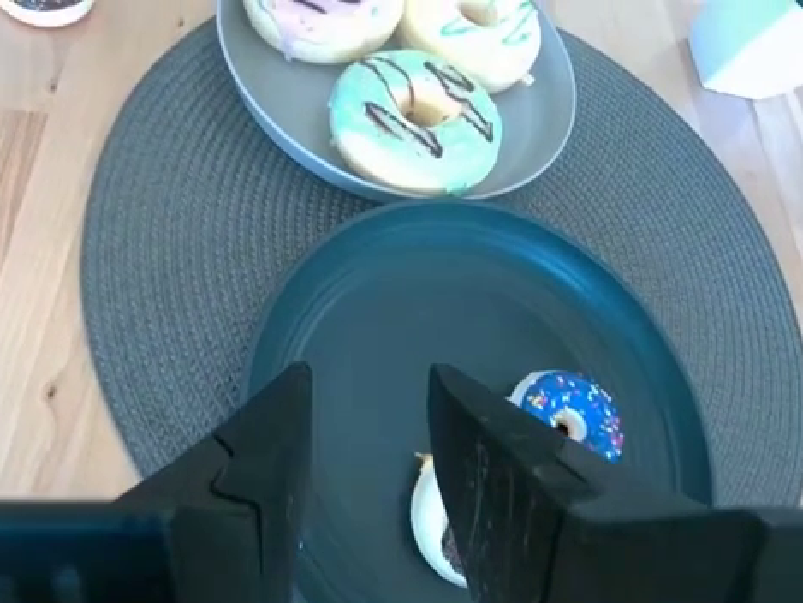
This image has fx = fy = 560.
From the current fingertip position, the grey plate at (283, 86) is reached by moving 3.1 cm left, 6.2 cm up and 20.5 cm forward.
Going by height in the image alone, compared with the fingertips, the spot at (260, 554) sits lower.
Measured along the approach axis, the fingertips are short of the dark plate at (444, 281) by 15.0 cm.
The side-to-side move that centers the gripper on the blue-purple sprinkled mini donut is 8.6 cm right.
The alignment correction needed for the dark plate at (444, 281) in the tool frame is 4.5 cm right and 2.4 cm down.
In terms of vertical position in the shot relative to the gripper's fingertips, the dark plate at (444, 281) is further up.
